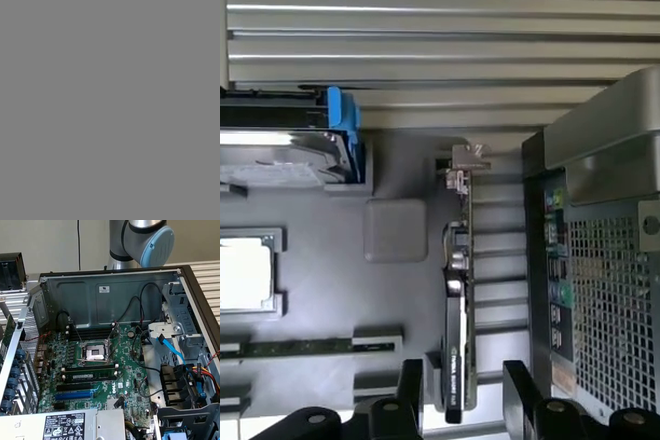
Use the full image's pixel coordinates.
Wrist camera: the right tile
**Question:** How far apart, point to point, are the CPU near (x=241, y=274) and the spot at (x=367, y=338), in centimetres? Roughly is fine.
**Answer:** About 10 cm apart.

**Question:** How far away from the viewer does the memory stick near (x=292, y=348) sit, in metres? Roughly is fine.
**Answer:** Around 0.30 m.

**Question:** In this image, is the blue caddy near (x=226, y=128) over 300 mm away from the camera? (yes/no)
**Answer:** no

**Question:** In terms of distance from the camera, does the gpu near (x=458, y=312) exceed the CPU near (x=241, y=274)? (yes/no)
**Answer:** no

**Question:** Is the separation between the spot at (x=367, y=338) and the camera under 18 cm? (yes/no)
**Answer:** no

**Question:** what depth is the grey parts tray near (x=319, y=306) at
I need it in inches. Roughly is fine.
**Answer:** 12 in or so.

